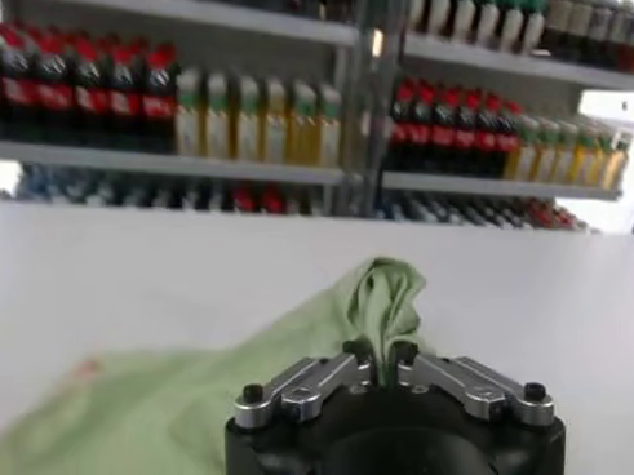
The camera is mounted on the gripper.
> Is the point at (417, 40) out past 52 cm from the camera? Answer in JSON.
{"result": true}
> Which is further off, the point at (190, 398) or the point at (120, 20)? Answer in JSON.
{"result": "point at (120, 20)"}
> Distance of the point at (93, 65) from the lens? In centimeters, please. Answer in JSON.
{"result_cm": 101.0}
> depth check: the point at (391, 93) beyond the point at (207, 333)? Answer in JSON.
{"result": true}
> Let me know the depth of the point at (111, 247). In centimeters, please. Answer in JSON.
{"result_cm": 51.1}
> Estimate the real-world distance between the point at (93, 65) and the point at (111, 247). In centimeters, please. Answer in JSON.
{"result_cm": 69.3}
